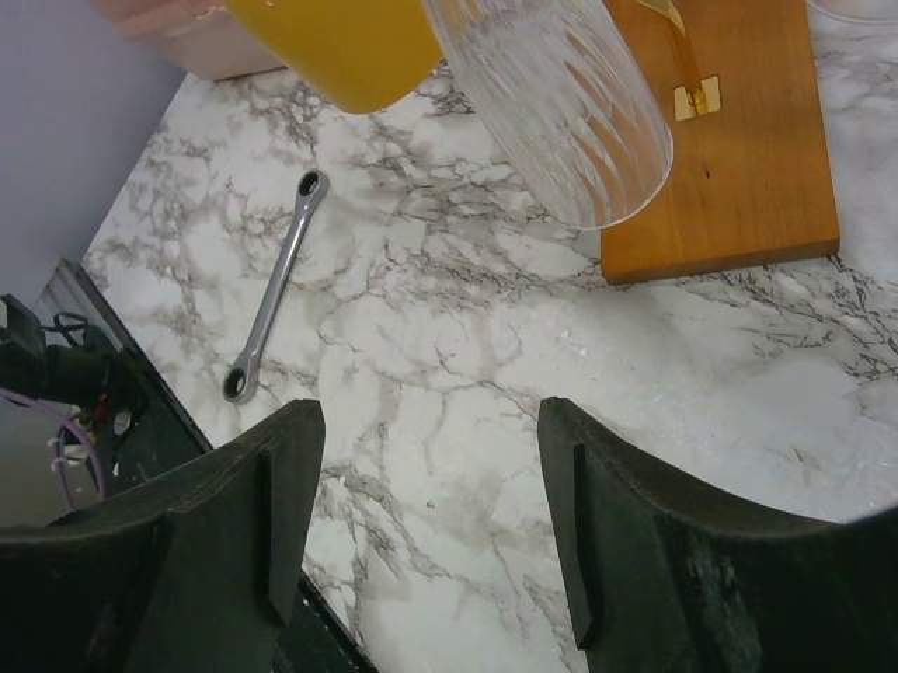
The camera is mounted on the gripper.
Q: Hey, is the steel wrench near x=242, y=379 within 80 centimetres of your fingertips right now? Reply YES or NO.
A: YES
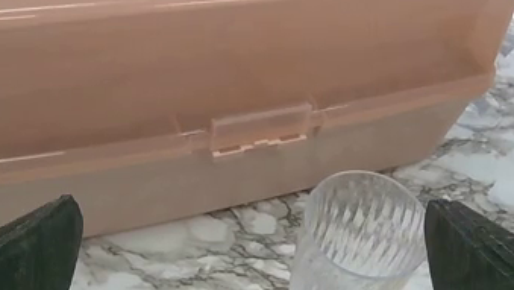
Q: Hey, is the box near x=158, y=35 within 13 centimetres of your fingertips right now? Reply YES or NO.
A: NO
